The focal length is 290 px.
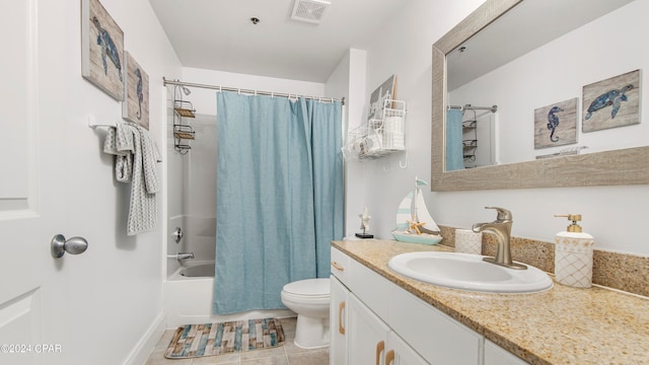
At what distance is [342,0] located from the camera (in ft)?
6.02

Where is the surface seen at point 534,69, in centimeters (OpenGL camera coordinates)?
(74, 40, -100)

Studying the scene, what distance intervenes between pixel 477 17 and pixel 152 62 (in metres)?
2.01

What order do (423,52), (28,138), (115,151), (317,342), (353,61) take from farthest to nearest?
(353,61)
(317,342)
(423,52)
(115,151)
(28,138)

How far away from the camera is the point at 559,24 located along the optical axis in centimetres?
93

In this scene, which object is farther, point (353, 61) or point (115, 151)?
point (353, 61)

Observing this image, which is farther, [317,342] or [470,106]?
[317,342]

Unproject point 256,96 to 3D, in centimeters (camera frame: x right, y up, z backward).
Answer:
(-57, 71, -236)

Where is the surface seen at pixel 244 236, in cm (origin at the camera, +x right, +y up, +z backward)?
(-64, -43, -228)

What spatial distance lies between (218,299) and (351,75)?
2.12 meters

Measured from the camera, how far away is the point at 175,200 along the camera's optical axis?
2.63m

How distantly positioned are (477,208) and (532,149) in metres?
0.34

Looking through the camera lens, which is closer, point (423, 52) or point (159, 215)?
point (423, 52)

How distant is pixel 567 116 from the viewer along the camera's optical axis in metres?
0.90

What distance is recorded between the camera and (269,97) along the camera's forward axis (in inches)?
93.8

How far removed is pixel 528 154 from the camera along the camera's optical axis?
1016 millimetres

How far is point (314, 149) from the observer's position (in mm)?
2443

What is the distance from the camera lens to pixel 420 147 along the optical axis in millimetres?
1647

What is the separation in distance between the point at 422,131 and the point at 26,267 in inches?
66.3

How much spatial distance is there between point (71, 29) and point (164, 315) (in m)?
1.93

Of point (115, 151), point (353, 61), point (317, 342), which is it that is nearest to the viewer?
point (115, 151)

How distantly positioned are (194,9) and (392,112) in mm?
1521

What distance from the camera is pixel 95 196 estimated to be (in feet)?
4.12
